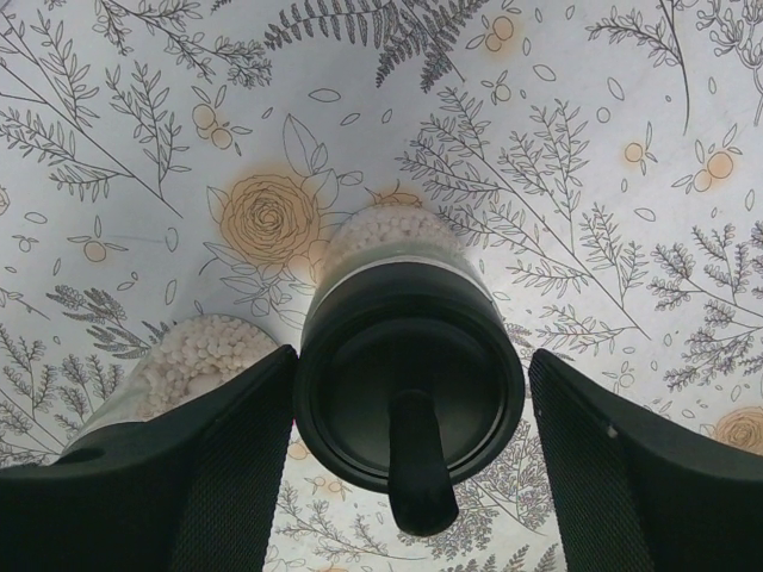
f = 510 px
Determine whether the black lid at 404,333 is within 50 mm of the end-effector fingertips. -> yes
